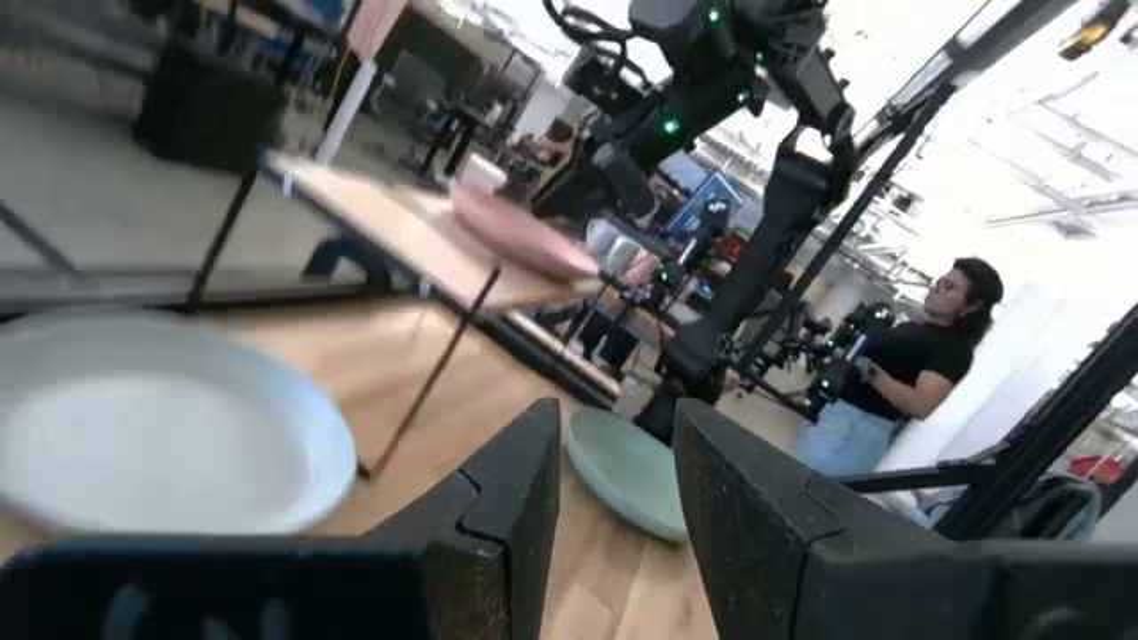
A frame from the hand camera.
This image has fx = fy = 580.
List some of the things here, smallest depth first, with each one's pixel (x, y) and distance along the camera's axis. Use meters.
white plate: [111, 420], 0.328 m
pink plate: [505, 228], 0.569 m

